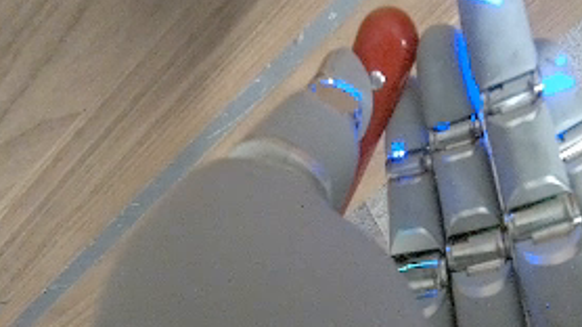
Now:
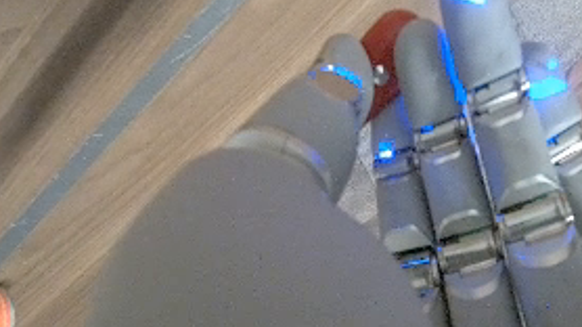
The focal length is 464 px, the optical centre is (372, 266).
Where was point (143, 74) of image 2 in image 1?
[182, 149]
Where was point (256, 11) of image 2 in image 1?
[288, 91]
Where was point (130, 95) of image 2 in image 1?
[168, 168]
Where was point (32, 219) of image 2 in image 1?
[64, 283]
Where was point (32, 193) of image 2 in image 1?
[67, 259]
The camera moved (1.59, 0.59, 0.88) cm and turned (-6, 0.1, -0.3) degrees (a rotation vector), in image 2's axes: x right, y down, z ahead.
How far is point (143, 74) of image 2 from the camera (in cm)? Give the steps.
Same point in image 1: (182, 149)
Lens distortion: small, but non-square pixels can throw off triangulation
Depth ≈ 28.2 cm
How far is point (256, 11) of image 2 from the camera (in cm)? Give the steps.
Same point in image 1: (288, 91)
Lens distortion: small, but non-square pixels can throw off triangulation
Depth ≈ 29.0 cm
